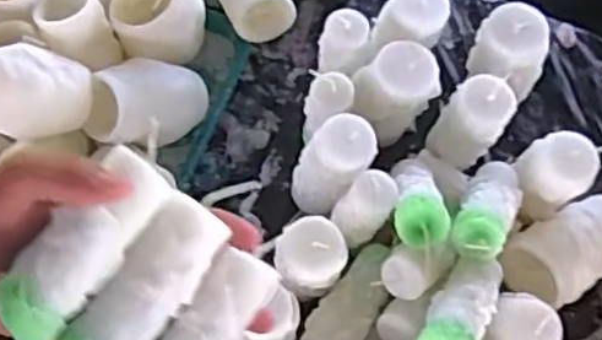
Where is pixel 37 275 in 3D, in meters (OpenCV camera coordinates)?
(-0.125, 0.050, 0.371)

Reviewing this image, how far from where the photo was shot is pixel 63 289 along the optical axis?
0.38 metres

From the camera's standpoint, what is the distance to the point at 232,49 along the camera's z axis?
0.81 meters

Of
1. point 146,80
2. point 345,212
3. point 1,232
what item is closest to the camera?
point 1,232

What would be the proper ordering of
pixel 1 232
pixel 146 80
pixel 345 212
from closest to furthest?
pixel 1 232, pixel 345 212, pixel 146 80

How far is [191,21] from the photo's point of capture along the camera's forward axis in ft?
2.46

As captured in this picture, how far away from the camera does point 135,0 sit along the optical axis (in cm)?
70.5

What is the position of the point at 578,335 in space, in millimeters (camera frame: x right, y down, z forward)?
(221, 133, 660)

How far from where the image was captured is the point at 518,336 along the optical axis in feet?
1.97

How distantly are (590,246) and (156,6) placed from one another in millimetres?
420

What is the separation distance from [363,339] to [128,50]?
1.119 ft

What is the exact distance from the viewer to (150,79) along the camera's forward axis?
71.4 centimetres

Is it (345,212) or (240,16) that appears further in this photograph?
(240,16)

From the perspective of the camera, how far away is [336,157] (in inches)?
25.09

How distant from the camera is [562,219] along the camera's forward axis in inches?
27.47

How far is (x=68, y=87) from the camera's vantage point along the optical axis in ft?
2.18

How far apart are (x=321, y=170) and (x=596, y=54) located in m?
0.32

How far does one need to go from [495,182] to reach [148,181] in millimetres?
353

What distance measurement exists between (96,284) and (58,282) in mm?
29

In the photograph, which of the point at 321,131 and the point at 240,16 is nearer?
the point at 321,131

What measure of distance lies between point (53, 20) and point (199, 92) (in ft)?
0.48

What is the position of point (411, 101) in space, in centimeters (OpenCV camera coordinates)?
(8.9, -5.6, 66.4)

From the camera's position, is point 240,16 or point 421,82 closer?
point 421,82
